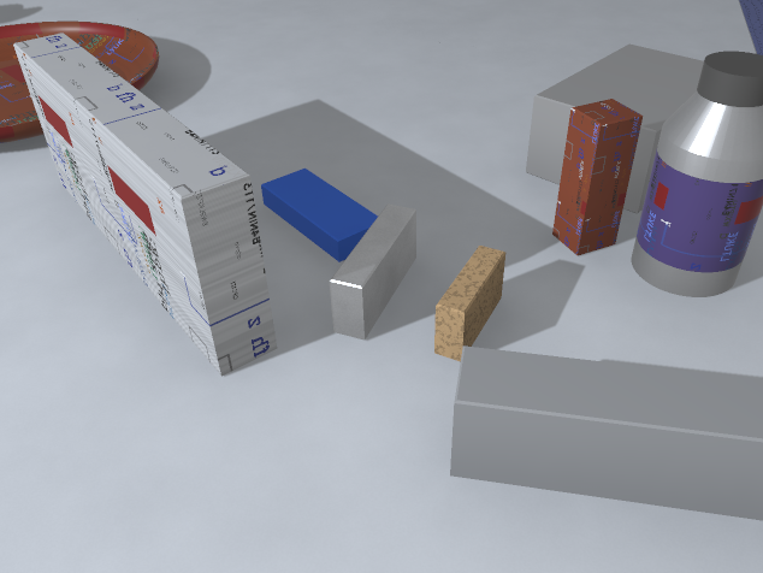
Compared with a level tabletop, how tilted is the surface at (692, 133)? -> 59 degrees
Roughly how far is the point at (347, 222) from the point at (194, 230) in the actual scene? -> 126 millimetres
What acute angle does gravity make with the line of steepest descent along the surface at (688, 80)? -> 90 degrees
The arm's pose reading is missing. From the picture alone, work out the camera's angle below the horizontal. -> 38 degrees
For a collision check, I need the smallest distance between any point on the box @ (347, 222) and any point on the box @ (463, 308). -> 64 millimetres
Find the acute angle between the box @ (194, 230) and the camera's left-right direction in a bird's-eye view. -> 53 degrees
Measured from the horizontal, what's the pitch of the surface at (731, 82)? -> 90 degrees
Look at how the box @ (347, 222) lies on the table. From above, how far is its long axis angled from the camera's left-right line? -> 52 degrees
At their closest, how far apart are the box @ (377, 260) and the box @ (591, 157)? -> 78 millimetres
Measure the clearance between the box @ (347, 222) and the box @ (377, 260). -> 9 millimetres
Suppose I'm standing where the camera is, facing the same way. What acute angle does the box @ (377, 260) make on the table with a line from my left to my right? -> 68 degrees
